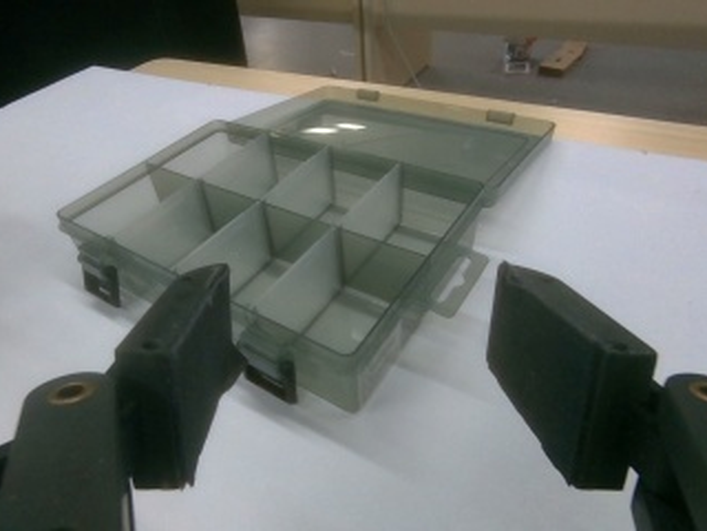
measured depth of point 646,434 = 69 mm.
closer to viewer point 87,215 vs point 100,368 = Point 100,368.
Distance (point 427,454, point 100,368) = 159 mm.
